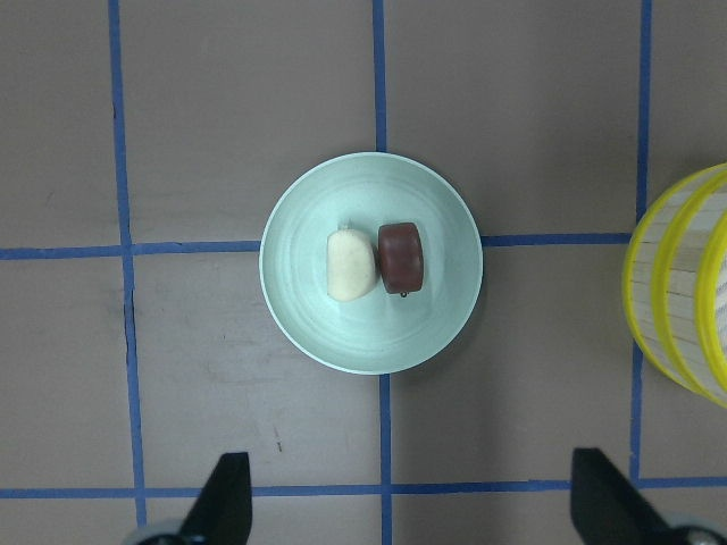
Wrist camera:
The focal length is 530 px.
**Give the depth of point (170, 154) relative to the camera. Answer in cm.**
Maybe 49.0 cm.

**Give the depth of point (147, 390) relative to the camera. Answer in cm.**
Maybe 50.6 cm.

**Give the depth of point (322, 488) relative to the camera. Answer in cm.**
Maybe 51.1 cm.

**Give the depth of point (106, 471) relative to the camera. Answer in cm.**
Maybe 51.2 cm.

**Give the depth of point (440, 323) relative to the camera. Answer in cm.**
Maybe 48.7 cm.

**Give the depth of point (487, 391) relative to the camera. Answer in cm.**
Maybe 50.4 cm.

